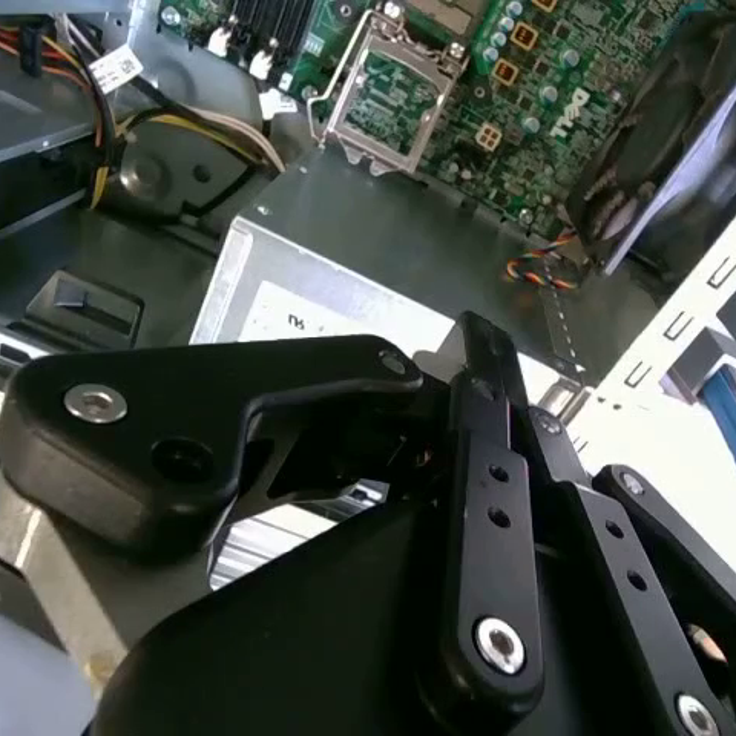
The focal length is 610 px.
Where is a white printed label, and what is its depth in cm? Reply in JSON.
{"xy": [118, 68], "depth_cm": 28.4}
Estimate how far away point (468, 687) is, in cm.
5.7
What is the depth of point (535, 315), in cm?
26.7
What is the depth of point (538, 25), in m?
0.293
